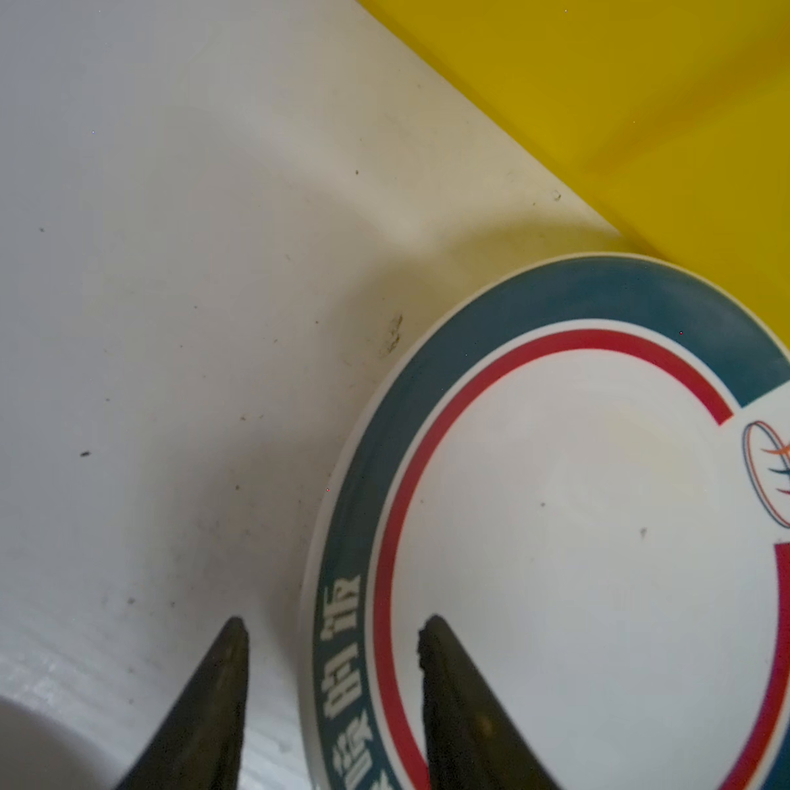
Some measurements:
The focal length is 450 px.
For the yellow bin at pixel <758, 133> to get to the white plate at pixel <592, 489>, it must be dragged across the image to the left.
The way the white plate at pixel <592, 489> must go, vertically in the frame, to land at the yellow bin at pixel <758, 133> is up.
